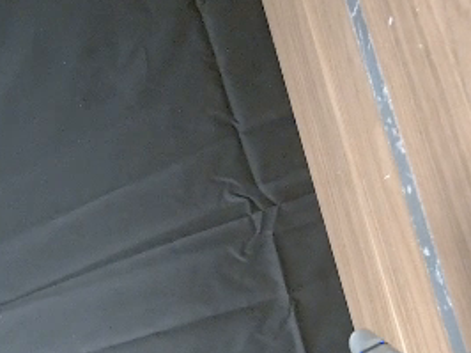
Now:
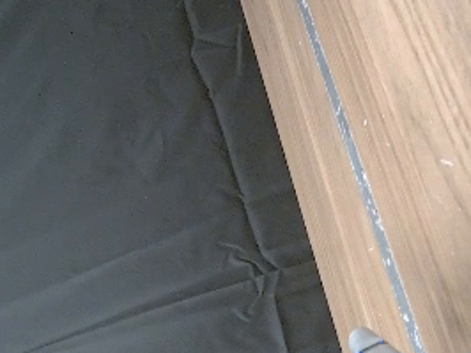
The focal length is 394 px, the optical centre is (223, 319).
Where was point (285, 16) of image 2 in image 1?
out of view
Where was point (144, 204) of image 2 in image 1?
[129, 135]
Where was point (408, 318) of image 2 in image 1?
[429, 252]
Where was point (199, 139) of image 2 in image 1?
[187, 57]
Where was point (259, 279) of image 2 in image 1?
[256, 215]
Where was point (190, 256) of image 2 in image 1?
[182, 192]
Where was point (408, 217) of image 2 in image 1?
[440, 134]
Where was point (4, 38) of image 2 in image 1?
out of view
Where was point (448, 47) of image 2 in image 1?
out of view
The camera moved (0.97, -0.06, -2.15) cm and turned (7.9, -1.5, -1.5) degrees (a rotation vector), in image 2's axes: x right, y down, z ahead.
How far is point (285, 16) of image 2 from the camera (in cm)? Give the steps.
Match in image 1: out of view, so can't triangulate
Estimated depth ≈ 37.6 cm
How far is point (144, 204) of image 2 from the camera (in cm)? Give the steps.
Match in image 1: (129, 135)
Lens distortion: small, but non-square pixels can throw off triangulation
Estimated depth ≈ 60.1 cm
